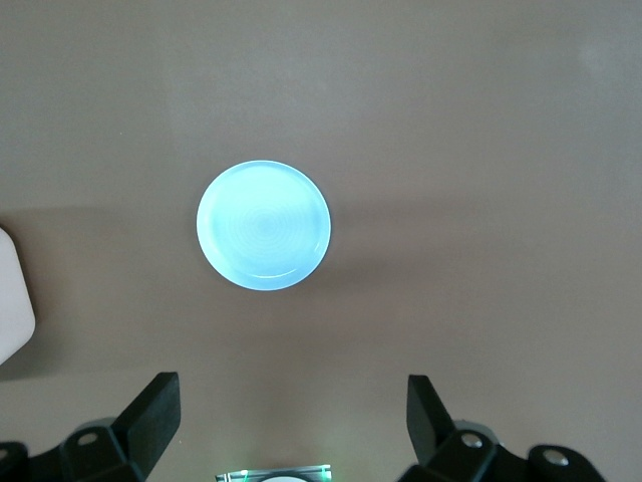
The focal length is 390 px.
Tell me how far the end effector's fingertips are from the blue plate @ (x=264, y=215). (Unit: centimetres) Roughly 40.0 cm.
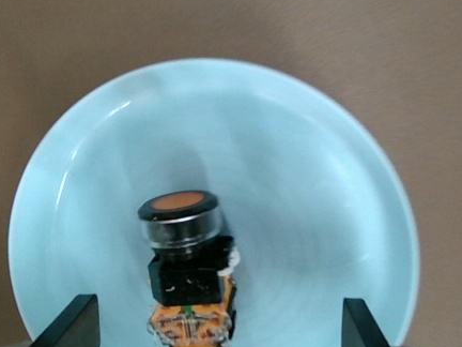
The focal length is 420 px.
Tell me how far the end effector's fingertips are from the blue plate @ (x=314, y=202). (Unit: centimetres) Roughly 6.2 cm.
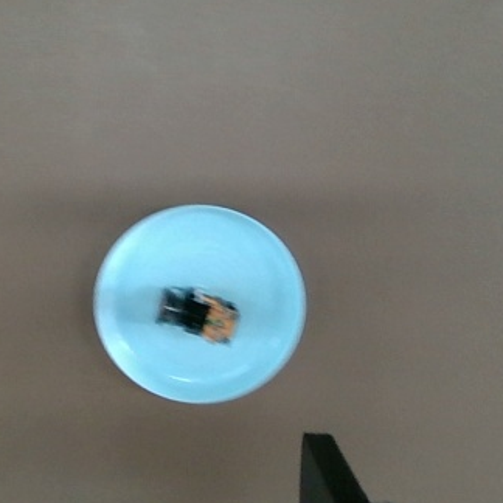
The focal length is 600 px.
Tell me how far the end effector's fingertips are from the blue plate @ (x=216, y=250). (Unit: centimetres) Roughly 38.0 cm.
